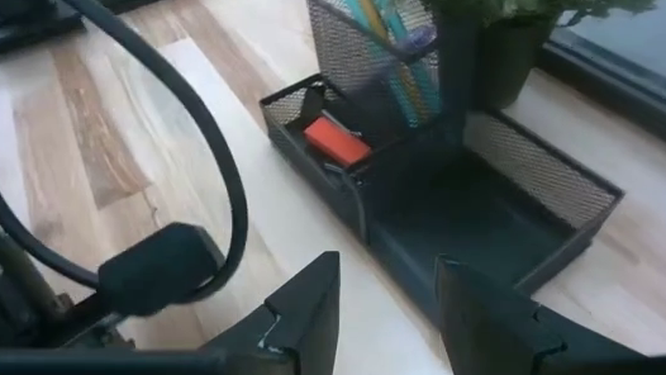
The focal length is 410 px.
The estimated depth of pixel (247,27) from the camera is 43.9cm.
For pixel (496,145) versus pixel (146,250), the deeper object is pixel (496,145).
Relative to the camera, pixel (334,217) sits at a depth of 26.8cm.
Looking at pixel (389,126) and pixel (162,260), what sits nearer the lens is pixel (162,260).
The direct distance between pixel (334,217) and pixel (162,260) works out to 12.0cm.
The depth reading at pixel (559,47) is 33.0cm.
